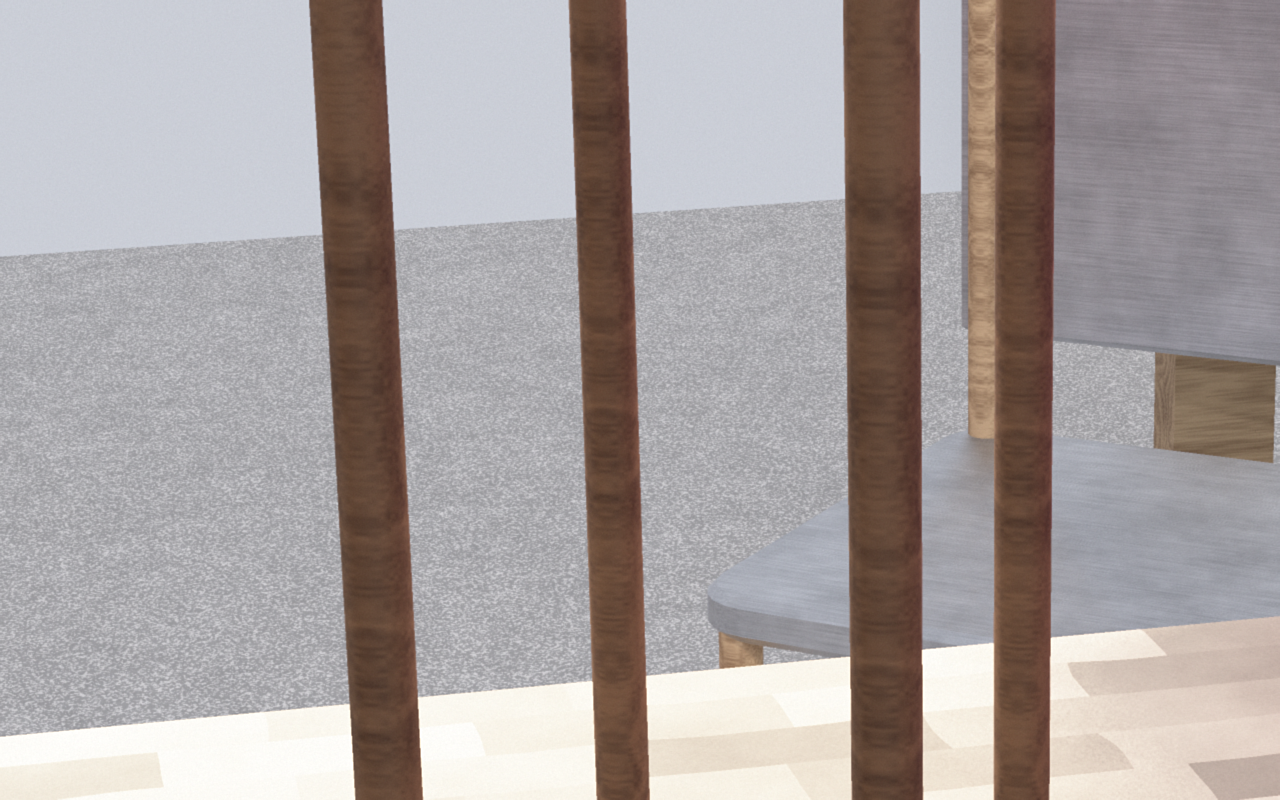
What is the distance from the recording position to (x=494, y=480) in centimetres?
373.3

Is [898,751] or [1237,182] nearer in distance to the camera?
[898,751]

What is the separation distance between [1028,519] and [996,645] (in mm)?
23

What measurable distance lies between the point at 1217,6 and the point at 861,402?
68.92 inches

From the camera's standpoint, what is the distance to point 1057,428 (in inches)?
152.72

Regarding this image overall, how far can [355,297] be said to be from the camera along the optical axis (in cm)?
39.5

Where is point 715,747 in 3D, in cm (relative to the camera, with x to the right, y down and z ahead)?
(1.7, 7.9, 69.8)

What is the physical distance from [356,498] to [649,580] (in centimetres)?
296.1

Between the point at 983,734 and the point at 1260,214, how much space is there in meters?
1.449

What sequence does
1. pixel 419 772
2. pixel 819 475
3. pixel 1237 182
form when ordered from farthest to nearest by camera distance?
pixel 819 475 > pixel 1237 182 > pixel 419 772

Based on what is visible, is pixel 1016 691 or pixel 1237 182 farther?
pixel 1237 182

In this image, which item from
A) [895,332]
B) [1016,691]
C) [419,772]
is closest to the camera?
[895,332]

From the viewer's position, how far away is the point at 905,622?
0.388 m

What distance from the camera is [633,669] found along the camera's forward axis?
0.521 m

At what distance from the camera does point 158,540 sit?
3.544m

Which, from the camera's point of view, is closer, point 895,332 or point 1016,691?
point 895,332

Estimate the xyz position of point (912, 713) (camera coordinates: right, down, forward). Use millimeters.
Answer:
(35, 40, 392)

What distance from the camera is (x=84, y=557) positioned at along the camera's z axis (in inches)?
137.46

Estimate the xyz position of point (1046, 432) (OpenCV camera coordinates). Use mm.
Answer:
(65, 5, 490)

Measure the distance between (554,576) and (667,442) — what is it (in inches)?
20.64

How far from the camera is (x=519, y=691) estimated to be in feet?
2.414

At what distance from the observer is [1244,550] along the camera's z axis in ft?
6.464

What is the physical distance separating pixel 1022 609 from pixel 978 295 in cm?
171.9
